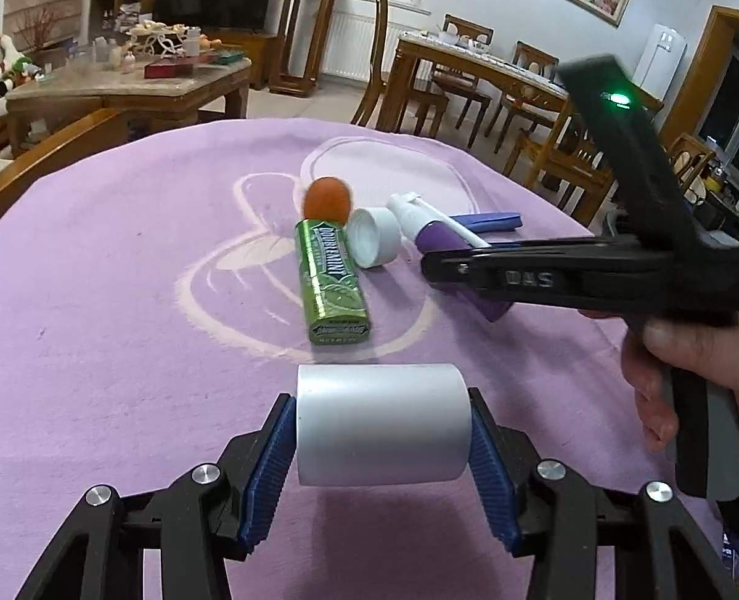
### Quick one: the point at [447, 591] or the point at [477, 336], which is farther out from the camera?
the point at [477, 336]

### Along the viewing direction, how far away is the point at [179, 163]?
approx. 11.1 inches

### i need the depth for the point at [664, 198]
approx. 4.1 inches

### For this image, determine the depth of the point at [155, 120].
approx. 55.8 inches

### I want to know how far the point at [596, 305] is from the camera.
approx. 4.9 inches

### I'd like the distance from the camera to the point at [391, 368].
approx. 4.8 inches

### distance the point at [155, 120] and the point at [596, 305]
approx. 73.7 inches

